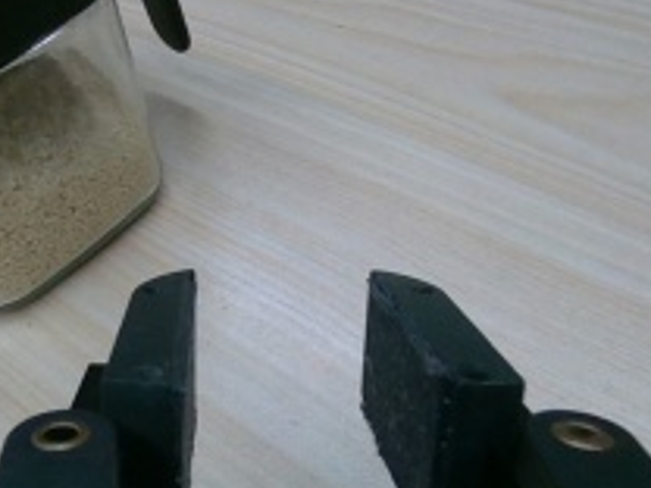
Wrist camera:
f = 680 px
1. Which of the spot at pixel x=98, y=477 and the spot at pixel x=148, y=139 is at the front, depth-wise?
the spot at pixel x=98, y=477
2. Which is at less depth: the spot at pixel x=270, y=414 or the spot at pixel x=170, y=258?
the spot at pixel x=270, y=414
3. 30 cm: is the spot at pixel x=73, y=217 farther than that from the camera? Yes or no?
no
4. I'm trying to figure out if the spot at pixel x=314, y=389 or the spot at pixel x=120, y=367 is closer to the camera. Which?
the spot at pixel x=120, y=367
5. Estimate how far the spot at pixel x=98, y=477 lies from the spot at pixel x=73, y=217 in the physical scene. (in cm)
12.3 cm
